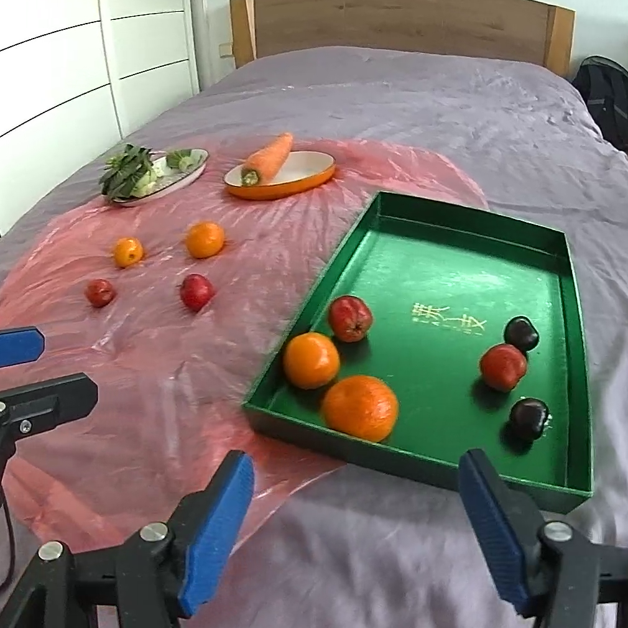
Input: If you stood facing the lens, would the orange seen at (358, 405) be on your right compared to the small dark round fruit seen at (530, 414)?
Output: yes
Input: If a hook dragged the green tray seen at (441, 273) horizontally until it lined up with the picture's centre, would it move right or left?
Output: left
